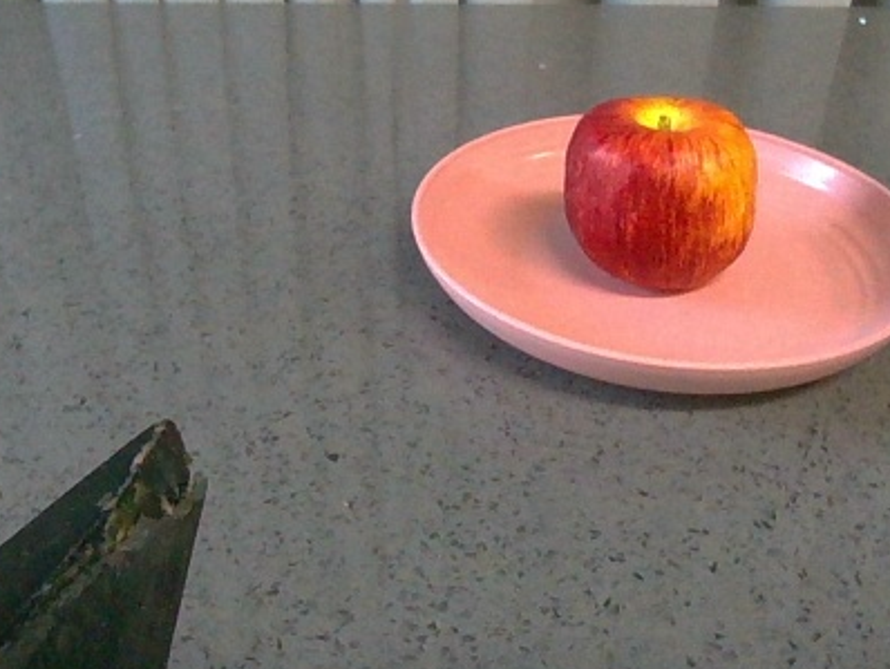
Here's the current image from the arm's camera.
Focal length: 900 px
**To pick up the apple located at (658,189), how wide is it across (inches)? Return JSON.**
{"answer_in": 2.6}

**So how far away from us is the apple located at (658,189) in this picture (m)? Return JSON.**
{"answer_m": 0.295}

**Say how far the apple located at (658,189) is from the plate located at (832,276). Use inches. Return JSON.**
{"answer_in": 3.6}

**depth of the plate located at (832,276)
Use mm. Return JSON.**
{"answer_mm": 337}

